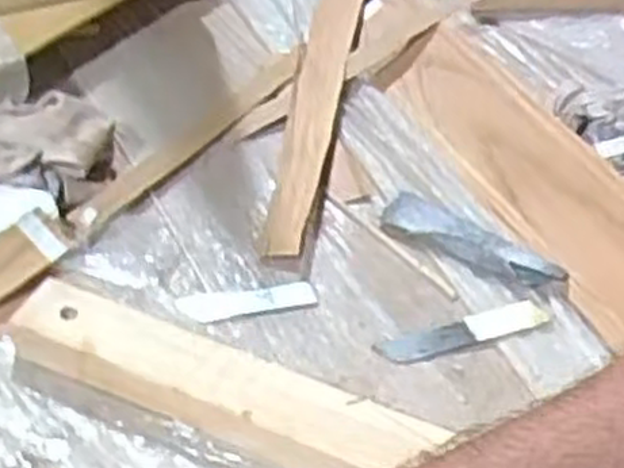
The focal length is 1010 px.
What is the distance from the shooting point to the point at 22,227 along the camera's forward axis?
0.593 meters

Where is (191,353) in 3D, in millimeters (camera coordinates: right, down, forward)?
(-64, 63, 530)

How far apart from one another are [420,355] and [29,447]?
21.7cm

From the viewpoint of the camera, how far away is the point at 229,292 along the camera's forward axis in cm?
59.7

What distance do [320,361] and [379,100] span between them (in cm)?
25.4

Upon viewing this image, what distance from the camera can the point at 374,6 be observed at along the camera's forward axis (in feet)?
2.665

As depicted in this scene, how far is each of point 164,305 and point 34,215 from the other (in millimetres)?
96

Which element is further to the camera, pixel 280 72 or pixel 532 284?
pixel 280 72

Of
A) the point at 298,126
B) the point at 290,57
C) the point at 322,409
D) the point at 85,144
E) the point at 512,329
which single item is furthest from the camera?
the point at 290,57

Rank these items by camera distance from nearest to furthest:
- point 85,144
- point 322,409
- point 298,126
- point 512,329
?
1. point 322,409
2. point 512,329
3. point 85,144
4. point 298,126

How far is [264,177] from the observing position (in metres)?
0.681

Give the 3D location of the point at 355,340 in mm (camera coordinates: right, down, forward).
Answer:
(24, 60, 572)

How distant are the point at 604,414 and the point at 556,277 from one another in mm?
266

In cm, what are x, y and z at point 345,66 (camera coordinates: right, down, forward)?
(2.5, -12.4, 75.8)

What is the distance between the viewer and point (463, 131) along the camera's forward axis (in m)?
0.703

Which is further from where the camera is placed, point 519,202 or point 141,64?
point 141,64

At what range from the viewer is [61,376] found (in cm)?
54.0

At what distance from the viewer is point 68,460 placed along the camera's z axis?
499mm

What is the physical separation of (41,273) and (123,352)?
8.9 centimetres

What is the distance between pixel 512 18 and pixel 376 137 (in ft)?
0.669

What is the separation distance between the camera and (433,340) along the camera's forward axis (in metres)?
0.575

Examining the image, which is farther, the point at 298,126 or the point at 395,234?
the point at 298,126

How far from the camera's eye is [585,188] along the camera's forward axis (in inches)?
24.90
